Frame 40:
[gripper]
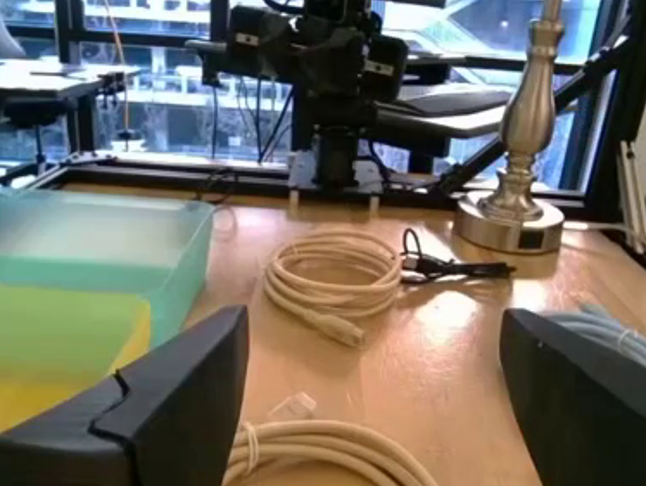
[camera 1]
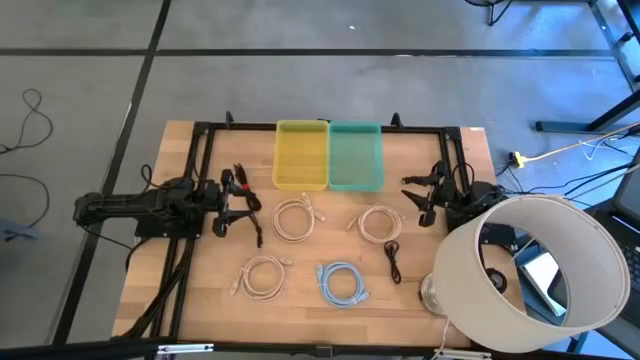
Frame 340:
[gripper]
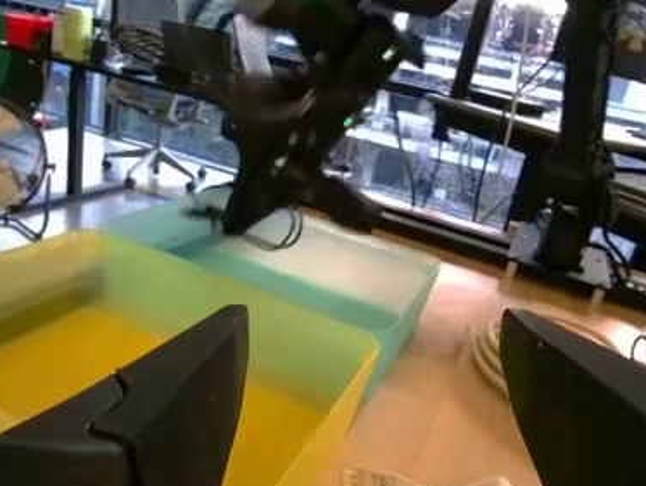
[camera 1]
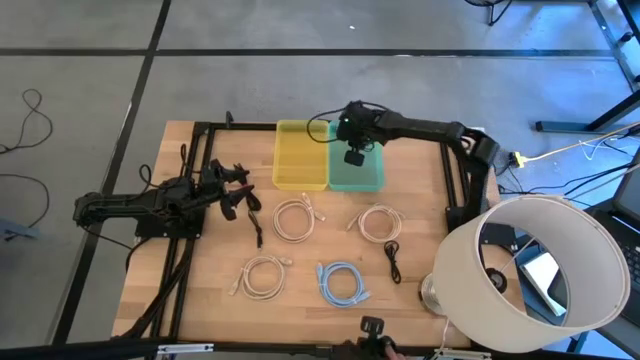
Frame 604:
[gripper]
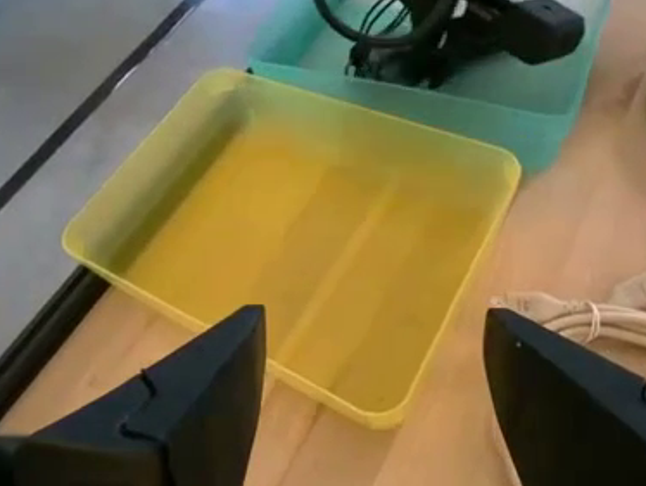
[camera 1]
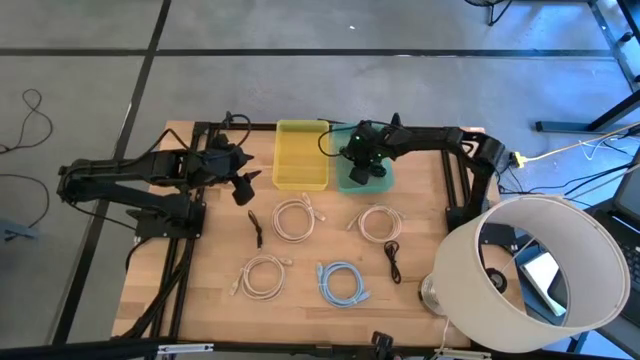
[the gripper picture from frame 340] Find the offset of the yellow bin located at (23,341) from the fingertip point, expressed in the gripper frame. left: 22.4 cm, then down: 15.2 cm, then forward: 24.9 cm
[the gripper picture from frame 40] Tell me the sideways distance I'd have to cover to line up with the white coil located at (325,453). left: 0.8 cm
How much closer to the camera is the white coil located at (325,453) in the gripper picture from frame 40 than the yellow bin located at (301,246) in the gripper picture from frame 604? 10.0 cm
